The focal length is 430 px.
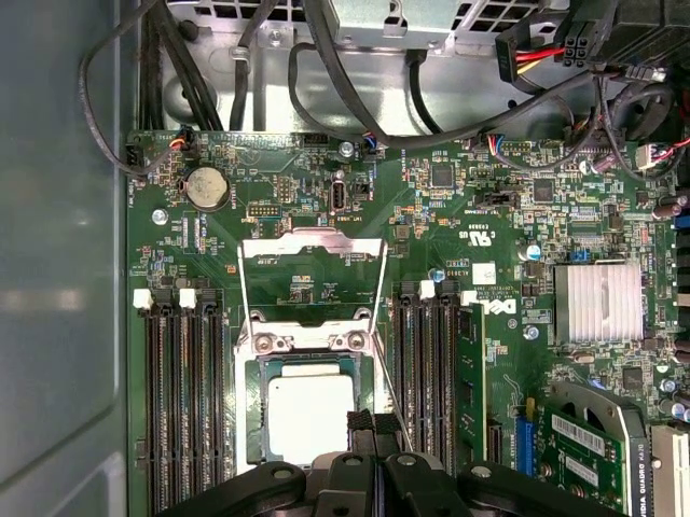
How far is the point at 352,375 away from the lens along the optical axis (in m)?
0.216

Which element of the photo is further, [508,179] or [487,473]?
[508,179]

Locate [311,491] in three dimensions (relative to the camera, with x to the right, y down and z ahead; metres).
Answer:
(-0.008, 0.055, 0.102)

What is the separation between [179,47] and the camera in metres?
0.221

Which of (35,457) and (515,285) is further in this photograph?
(515,285)

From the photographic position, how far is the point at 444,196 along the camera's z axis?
0.753 ft

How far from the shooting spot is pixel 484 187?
0.763 ft

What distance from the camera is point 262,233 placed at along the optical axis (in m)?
0.219

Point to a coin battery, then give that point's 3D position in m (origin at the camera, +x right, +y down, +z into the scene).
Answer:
(206, 189), at (-0.069, -0.037, 0.210)

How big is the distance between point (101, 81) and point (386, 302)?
169mm

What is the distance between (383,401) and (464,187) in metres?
0.122

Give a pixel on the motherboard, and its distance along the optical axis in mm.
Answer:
(507, 231), 233 mm

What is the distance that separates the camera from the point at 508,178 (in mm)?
234

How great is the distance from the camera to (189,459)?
0.209 m

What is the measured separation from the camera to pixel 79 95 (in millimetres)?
172

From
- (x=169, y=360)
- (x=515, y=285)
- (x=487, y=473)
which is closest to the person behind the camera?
(x=487, y=473)

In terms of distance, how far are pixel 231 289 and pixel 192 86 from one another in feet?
0.361

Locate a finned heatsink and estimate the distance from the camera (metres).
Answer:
(595,303), 0.225 metres

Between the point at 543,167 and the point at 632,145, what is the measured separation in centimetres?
6.4

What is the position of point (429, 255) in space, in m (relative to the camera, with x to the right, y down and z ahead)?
(0.045, -0.005, 0.228)

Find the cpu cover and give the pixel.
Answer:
(311, 246)
